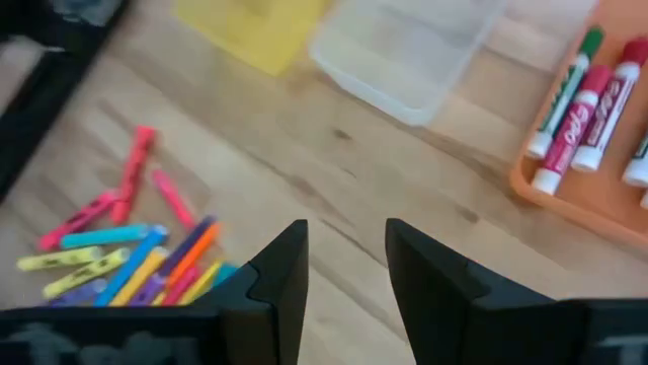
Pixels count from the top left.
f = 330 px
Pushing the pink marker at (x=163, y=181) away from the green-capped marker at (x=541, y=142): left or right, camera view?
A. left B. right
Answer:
A
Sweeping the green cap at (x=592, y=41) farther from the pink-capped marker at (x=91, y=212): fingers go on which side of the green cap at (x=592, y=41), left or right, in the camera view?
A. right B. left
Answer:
B
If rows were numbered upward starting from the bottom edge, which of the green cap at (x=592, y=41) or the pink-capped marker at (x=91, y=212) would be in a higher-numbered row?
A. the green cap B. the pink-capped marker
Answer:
A
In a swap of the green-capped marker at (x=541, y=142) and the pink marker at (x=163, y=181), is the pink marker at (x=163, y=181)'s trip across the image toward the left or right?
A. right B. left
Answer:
A
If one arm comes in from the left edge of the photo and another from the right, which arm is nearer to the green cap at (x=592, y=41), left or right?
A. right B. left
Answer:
A
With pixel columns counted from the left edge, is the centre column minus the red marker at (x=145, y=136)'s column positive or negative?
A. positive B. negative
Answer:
A
